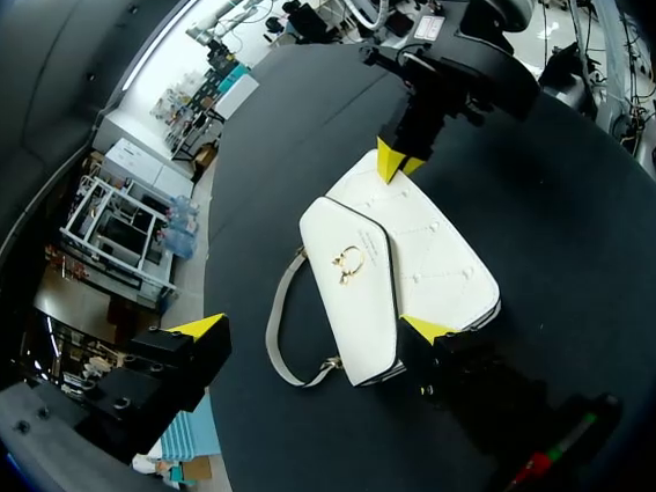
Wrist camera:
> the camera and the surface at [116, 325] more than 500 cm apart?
Nope.
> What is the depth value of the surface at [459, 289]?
About 14.3 cm.
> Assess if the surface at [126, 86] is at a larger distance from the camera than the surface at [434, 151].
Yep.
